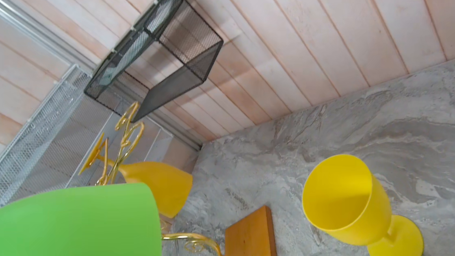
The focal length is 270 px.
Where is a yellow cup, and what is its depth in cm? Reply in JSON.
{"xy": [345, 201], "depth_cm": 34.9}
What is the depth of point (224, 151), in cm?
85.1
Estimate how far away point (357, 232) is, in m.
0.276
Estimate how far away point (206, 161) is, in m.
0.896
